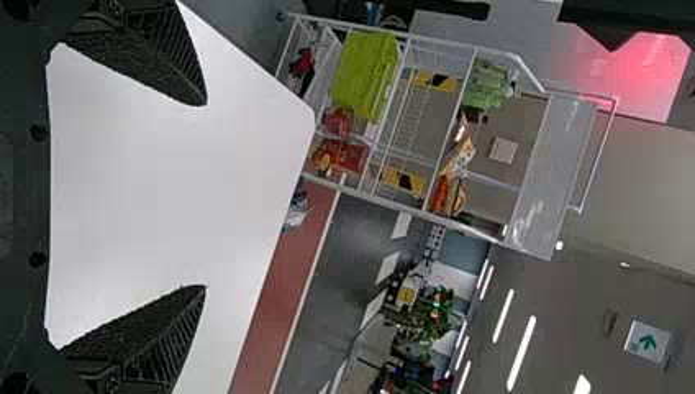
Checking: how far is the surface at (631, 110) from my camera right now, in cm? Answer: Its depth is about 185.5cm.
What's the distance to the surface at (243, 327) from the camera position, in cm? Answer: Looks like 56.2cm.
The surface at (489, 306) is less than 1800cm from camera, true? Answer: yes
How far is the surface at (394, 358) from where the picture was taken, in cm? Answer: Estimated at 893.5cm.
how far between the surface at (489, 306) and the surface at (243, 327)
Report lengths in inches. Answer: 400.1in or so.
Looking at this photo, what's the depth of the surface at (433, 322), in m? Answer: About 9.030m.
